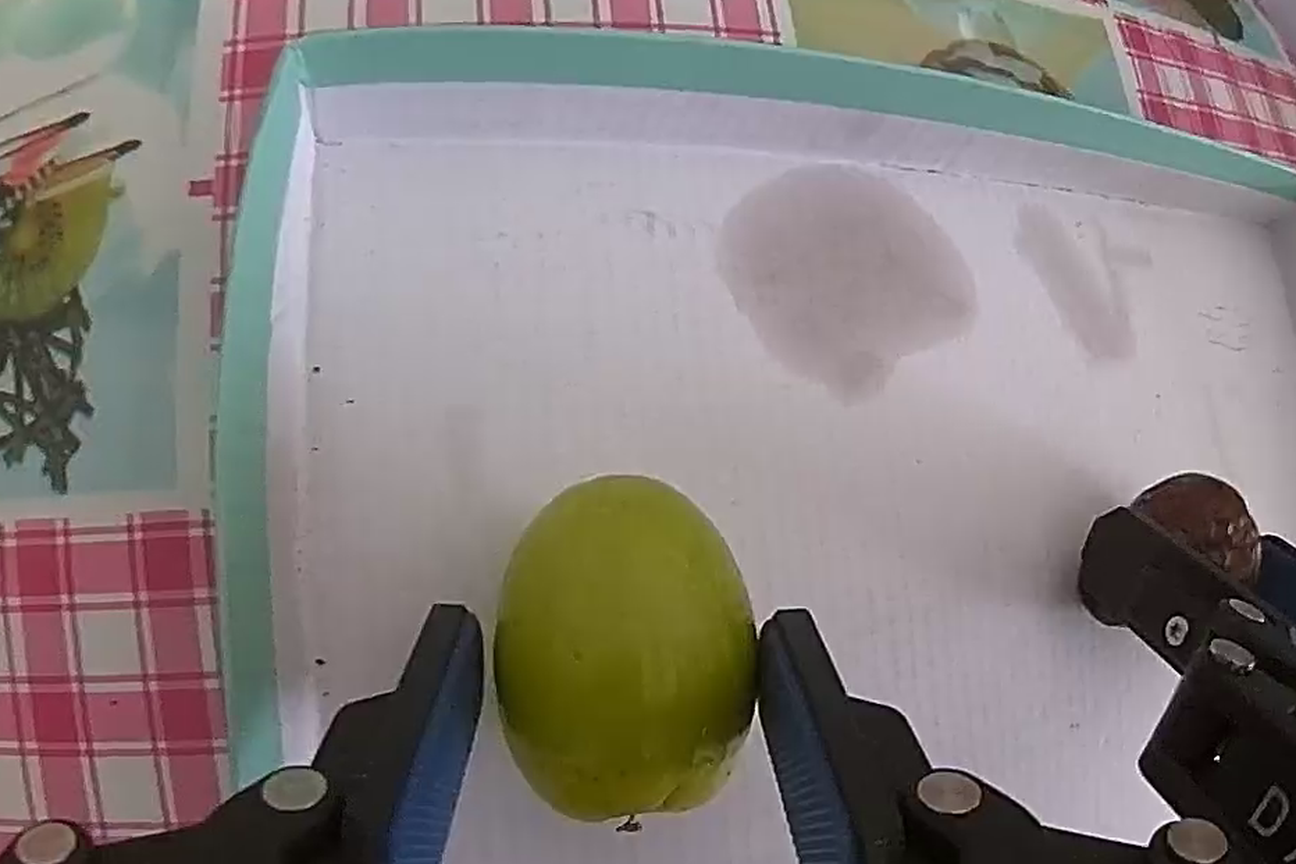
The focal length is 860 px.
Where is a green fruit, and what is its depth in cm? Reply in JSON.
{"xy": [623, 614], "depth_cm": 10.4}
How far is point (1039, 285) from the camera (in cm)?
18.0
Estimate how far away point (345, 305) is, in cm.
14.4
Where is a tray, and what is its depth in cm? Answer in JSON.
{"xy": [492, 244], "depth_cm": 15.3}
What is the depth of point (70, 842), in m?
0.061
